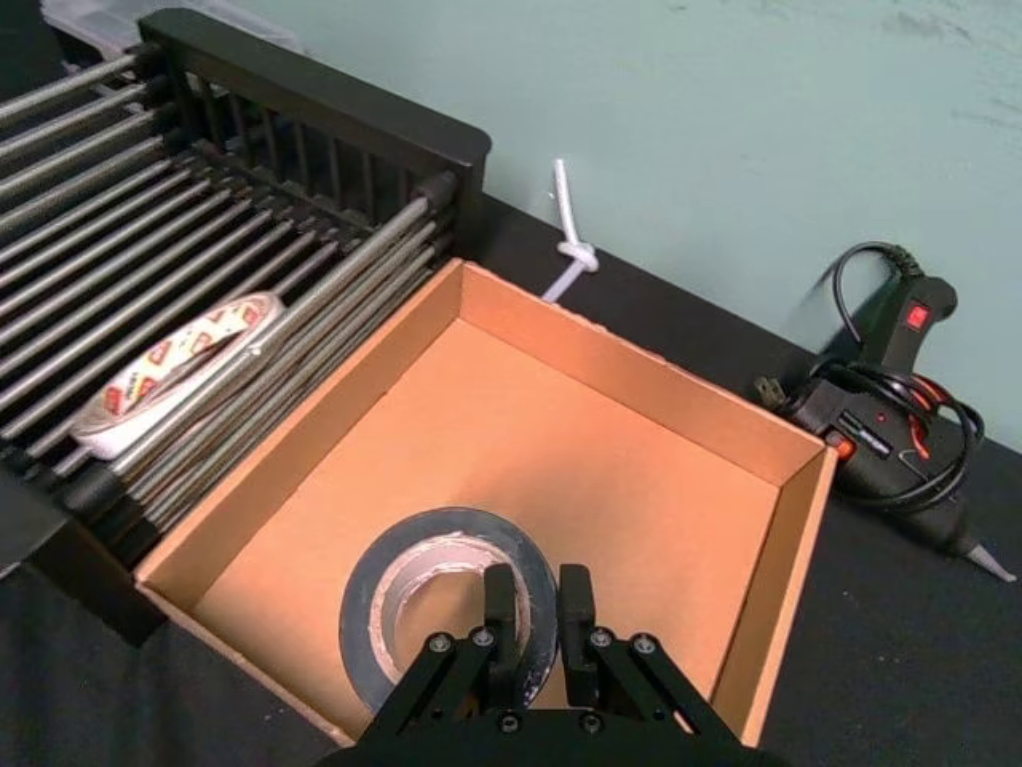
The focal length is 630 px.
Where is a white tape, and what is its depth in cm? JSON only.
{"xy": [130, 416], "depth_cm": 22.1}
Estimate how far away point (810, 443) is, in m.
0.278
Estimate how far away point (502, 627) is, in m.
0.158
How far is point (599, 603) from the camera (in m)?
0.259
